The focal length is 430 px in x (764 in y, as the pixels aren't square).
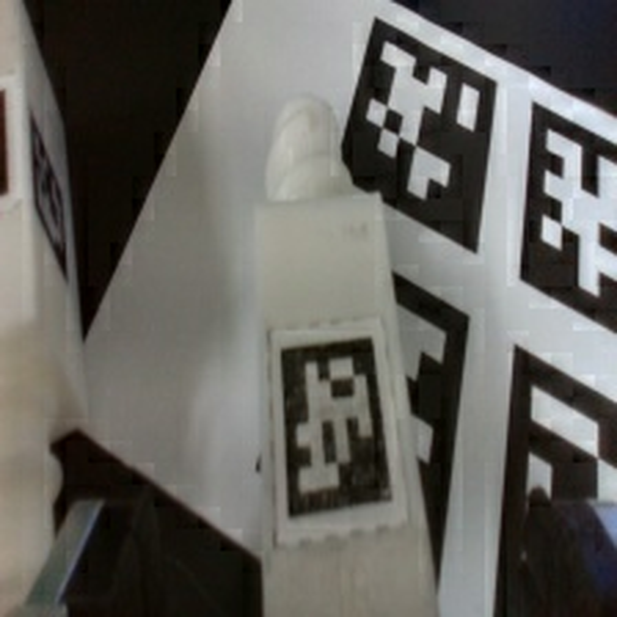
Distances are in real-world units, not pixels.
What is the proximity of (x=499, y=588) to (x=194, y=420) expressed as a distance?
0.268 ft

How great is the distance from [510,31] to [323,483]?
147 mm

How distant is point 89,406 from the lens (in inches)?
4.58

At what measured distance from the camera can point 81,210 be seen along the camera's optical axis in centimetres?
13.6

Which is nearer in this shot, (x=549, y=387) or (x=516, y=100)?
(x=549, y=387)

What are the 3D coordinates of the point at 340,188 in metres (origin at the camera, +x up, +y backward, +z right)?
(0.017, -0.111, 0.007)

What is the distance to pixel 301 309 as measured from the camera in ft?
0.31

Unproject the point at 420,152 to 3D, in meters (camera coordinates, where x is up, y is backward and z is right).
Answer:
(0.030, -0.153, 0.038)

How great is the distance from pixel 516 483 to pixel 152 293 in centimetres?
10.6

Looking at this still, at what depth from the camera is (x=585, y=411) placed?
12.5 cm

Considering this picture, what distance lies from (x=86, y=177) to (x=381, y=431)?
0.354 feet

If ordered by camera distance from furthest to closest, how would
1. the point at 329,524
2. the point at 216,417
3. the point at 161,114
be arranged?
the point at 161,114 → the point at 216,417 → the point at 329,524

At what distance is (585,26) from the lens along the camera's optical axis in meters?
0.18

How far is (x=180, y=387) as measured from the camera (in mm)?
119

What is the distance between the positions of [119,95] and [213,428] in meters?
0.08

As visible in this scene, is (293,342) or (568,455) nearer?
(293,342)

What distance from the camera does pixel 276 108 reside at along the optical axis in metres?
0.15

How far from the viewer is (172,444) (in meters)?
0.11

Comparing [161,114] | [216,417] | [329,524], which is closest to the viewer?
[329,524]

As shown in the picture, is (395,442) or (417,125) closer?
(395,442)

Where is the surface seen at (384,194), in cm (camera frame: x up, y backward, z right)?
(2.1, -14.6, 2.4)

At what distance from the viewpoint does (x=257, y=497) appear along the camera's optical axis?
11.2cm

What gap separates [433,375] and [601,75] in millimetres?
112
